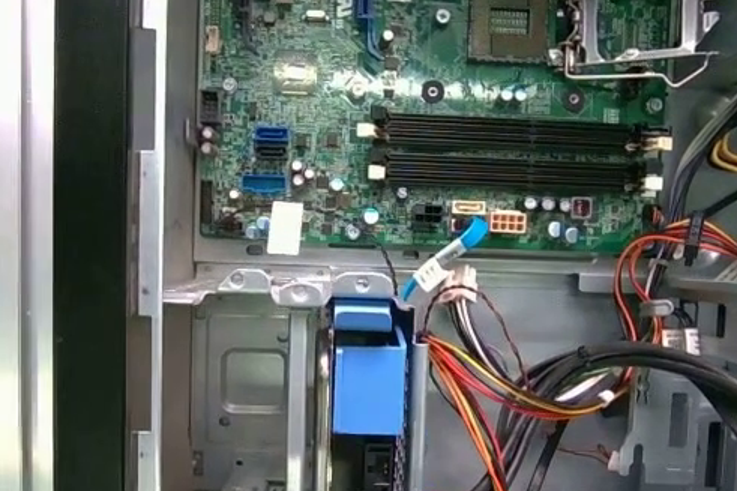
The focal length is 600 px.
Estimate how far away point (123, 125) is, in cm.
15.1
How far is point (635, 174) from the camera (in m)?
0.30
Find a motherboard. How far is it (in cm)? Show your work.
Pixel: (389, 90)
Opposite edges: (202, 74), (666, 89)
Size in the image = sqrt((666 - 202)**2 + (89 - 74)**2) = 464 px
Physical size ~ 24.1 cm
Depth = focal length * physical size / size in the image = 600 * 24.1 / 464 = 31.2 cm
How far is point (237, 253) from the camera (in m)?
0.32
